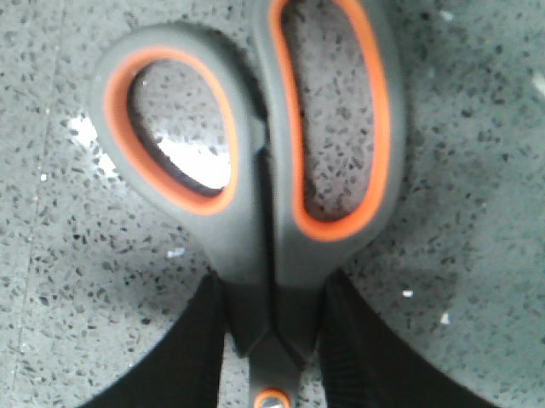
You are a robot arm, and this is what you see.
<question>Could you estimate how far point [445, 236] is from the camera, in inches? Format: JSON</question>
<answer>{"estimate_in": 4.3}</answer>
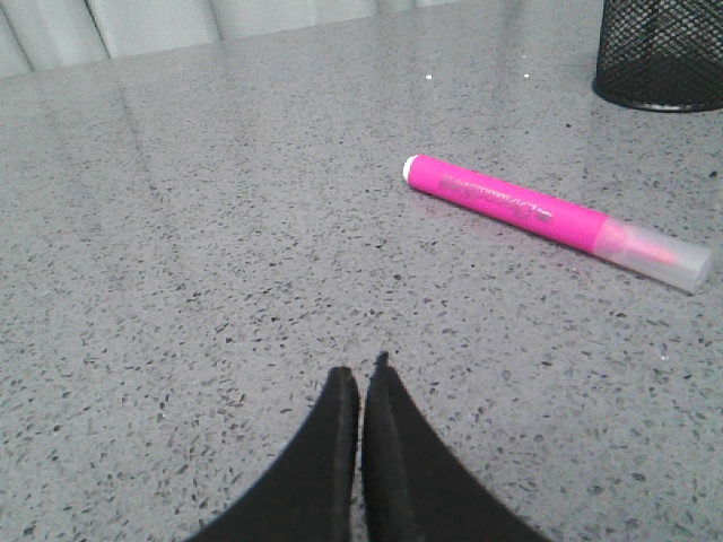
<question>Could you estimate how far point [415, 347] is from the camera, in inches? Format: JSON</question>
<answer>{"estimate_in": 7.1}</answer>
